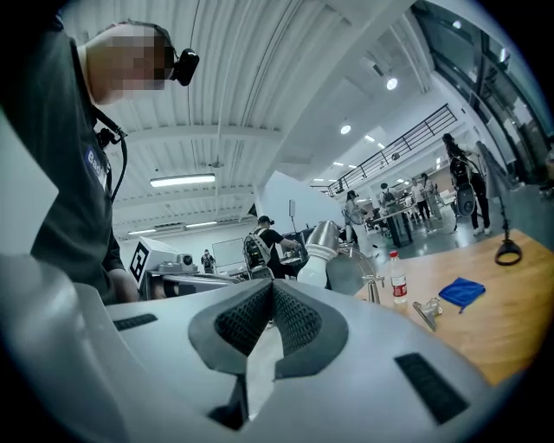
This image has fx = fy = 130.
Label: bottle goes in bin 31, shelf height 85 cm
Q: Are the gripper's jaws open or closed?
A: The gripper looks closed, with its jaw tips together.
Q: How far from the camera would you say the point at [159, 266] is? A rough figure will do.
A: 154 millimetres
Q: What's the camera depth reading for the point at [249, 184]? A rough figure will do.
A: 3364 millimetres
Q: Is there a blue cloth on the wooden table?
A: Yes, there is.
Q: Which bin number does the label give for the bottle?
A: The label says the bottle goes in bin 31.
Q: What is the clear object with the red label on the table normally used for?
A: Holding a drink
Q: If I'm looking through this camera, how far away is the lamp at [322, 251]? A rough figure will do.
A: 205 millimetres
